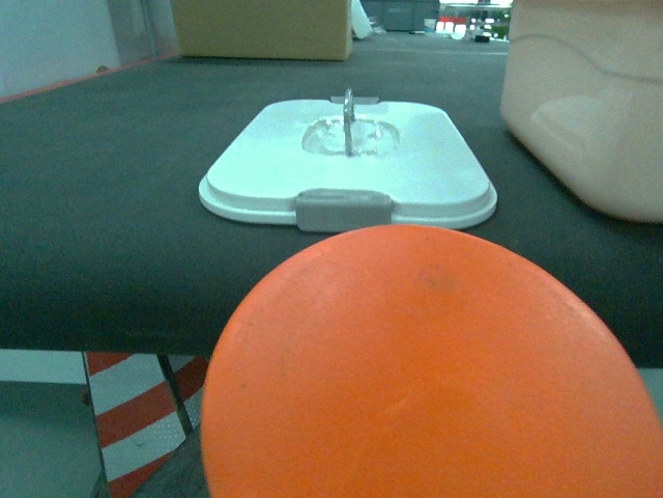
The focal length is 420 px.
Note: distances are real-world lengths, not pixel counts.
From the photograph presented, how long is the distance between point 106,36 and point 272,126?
2.573ft

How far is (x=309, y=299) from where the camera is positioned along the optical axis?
0.250ft

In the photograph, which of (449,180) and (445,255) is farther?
(449,180)

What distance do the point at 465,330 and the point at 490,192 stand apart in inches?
11.08

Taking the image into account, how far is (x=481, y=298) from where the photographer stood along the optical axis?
7.5cm

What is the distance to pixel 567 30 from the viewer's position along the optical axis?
31.4 centimetres

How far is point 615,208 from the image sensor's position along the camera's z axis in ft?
0.951

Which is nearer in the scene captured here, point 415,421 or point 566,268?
point 415,421

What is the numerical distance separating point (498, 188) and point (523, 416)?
1.080ft

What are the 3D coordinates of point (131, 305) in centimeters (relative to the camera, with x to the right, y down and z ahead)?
(-13.3, 2.9, 26.8)

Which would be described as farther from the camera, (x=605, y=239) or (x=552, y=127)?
(x=552, y=127)

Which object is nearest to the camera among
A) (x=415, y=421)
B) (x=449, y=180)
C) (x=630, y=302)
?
(x=415, y=421)

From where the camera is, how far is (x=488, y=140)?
1.558 feet

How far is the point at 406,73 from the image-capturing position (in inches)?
36.83

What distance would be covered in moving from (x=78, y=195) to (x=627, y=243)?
1.357 ft

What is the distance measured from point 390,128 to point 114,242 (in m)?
0.305

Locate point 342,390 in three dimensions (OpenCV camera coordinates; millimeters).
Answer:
(0, 20, 65)

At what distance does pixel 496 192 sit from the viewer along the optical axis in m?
0.354

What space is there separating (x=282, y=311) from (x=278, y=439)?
0.022 metres

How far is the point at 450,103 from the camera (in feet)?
2.154

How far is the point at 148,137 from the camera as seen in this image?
0.481m

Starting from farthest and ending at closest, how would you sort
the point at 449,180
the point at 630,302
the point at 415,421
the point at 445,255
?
the point at 449,180 > the point at 630,302 > the point at 445,255 > the point at 415,421

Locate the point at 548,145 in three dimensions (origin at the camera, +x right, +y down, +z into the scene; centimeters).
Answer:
(18.5, -10.1, 36.9)
